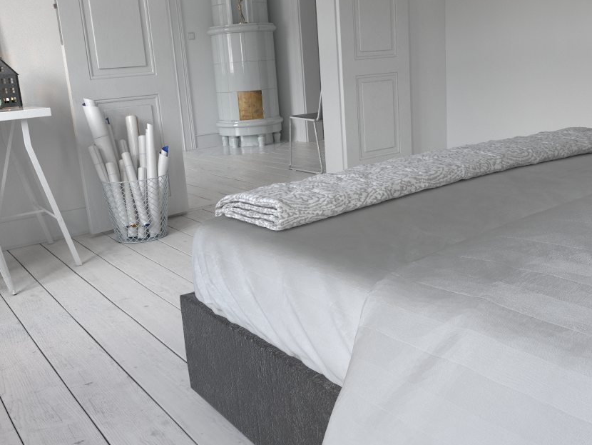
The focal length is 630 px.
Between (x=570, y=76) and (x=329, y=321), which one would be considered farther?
(x=570, y=76)

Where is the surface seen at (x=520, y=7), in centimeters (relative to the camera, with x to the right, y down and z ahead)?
(162, -155, 456)

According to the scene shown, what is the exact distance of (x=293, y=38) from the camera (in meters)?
7.09

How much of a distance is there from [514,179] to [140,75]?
2.65 metres

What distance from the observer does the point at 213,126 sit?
7472mm

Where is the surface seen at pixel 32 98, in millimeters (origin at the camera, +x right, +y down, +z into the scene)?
(-1453, -684, 3484)

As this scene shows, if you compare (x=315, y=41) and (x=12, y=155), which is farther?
(x=315, y=41)

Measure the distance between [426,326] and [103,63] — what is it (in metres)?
3.08

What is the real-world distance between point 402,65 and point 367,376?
4.24m

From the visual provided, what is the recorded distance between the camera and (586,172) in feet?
5.54

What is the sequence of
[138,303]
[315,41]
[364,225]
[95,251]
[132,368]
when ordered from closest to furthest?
[364,225] → [132,368] → [138,303] → [95,251] → [315,41]

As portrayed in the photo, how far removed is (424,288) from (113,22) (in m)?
3.09

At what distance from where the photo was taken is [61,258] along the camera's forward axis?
3.29m

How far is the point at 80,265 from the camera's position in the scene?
314 centimetres

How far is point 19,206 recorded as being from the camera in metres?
3.54

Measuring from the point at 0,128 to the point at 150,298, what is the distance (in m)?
1.46

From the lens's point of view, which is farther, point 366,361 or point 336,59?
point 336,59

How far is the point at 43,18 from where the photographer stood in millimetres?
3447

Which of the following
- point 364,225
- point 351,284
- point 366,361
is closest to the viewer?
point 366,361

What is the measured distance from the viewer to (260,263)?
1337mm

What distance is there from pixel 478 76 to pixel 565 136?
3090mm

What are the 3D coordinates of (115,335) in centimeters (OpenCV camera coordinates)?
(-65, 40, 227)

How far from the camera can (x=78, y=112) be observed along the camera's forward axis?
11.4ft
